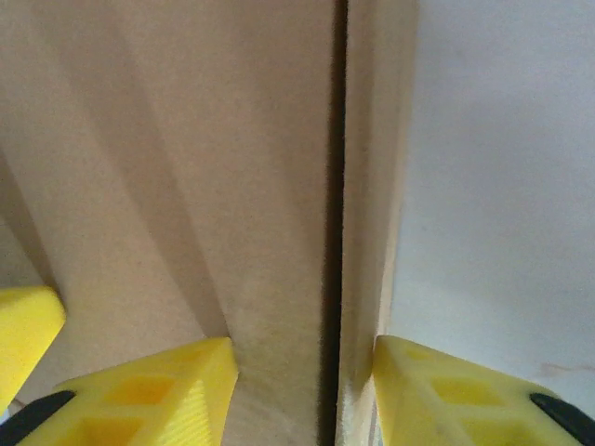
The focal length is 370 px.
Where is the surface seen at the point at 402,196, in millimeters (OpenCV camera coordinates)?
(32, -8, 110)

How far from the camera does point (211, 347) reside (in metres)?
0.083

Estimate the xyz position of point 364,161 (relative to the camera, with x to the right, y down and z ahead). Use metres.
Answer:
(0.015, -0.014, 0.080)

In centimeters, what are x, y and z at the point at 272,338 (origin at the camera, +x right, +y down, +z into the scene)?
(-0.6, 3.2, 10.1)

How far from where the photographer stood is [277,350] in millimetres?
102

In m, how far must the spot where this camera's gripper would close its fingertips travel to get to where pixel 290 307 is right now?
0.012

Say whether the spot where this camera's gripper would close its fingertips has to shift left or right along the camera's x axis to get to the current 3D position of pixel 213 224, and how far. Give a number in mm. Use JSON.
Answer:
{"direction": "left", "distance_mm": 23}

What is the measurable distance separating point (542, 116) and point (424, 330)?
7.0 cm

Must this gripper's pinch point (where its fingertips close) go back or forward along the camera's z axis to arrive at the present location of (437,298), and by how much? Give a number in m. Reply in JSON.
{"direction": "forward", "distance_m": 0.019}

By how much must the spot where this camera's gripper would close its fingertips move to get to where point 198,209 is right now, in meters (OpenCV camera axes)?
(-0.027, -0.037, 0.003)

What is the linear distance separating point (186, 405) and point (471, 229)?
0.284ft

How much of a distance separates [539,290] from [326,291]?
60 mm

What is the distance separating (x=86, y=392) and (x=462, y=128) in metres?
0.107

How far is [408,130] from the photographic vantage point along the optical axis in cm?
10.5

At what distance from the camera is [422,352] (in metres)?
0.081

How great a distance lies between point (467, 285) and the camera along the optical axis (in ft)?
0.355

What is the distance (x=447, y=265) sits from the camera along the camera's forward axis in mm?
110

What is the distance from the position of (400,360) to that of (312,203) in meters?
0.039

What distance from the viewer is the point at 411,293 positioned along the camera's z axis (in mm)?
116

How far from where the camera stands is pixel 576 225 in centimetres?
9.3

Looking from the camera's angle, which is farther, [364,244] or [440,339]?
[440,339]

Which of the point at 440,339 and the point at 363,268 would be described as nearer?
the point at 363,268

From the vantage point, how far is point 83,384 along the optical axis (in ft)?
0.219

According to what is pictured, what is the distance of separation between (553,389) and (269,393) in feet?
0.269
